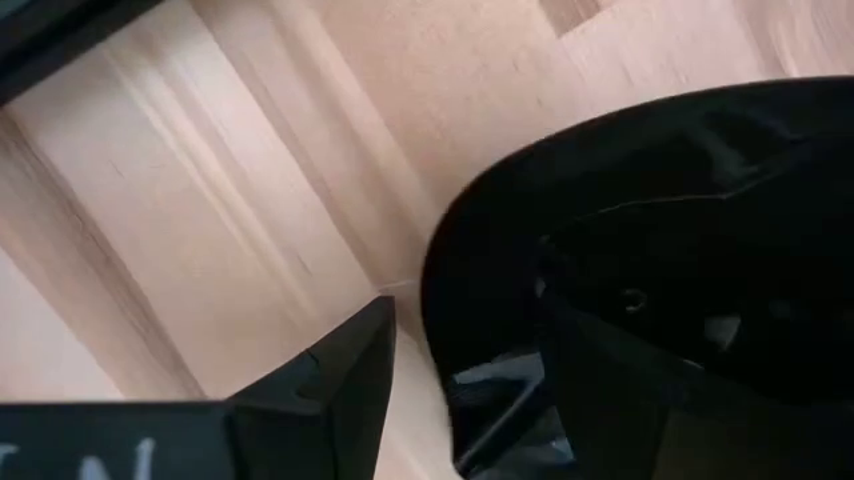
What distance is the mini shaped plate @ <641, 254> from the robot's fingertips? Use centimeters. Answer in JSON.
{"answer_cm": 4.3}
